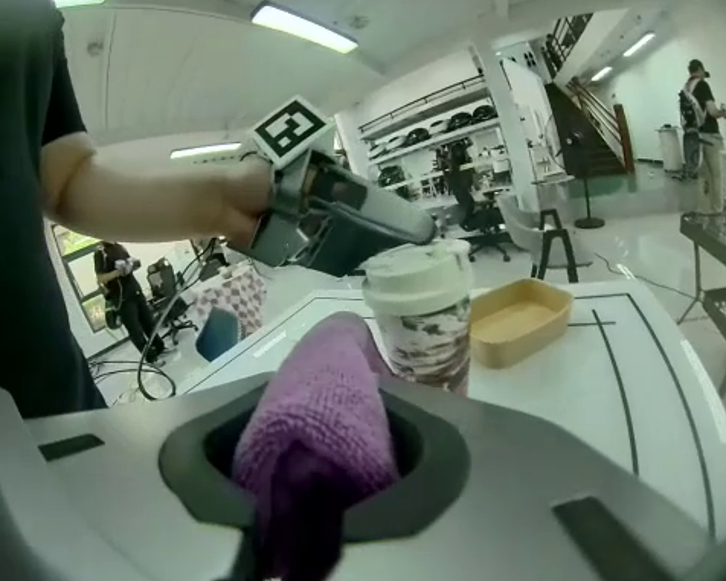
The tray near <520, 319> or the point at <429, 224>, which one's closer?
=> point at <429, 224>
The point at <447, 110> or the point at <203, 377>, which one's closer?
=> point at <203, 377>
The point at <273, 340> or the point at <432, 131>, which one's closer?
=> point at <273, 340>
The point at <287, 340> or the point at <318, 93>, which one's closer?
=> point at <287, 340>
